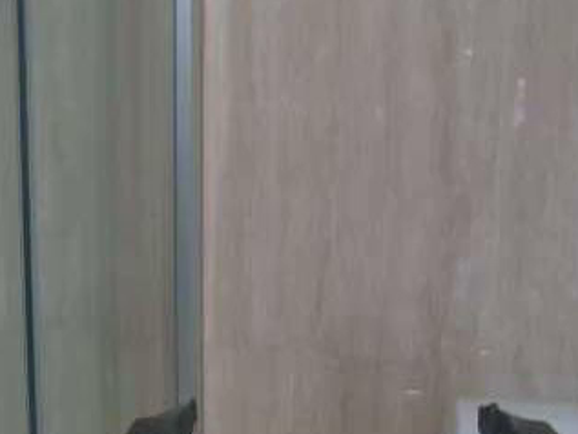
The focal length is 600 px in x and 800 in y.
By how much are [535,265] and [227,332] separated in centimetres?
46.2

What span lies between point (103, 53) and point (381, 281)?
0.468m

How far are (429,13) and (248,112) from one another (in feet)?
0.917

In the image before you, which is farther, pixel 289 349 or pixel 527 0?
pixel 289 349

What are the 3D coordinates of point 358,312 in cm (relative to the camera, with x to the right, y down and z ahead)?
(10.4, 10.8, 87.5)

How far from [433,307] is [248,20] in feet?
1.362

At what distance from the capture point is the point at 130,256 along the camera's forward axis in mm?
853

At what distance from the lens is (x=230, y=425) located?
0.924 m

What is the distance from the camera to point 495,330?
842 millimetres

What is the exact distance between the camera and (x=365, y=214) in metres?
0.861

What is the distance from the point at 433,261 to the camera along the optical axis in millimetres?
849

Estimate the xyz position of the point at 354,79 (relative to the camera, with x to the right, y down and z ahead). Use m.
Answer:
(0.095, -0.147, 0.849)

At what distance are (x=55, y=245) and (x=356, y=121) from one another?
448 mm

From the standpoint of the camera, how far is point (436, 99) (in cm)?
82.9

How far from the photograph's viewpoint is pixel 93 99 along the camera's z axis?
2.811 feet

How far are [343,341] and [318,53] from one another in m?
0.321

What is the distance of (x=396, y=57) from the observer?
0.836m

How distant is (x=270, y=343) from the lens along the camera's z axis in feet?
2.962

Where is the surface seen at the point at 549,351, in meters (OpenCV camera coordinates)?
(0.377, 0.146, 0.831)
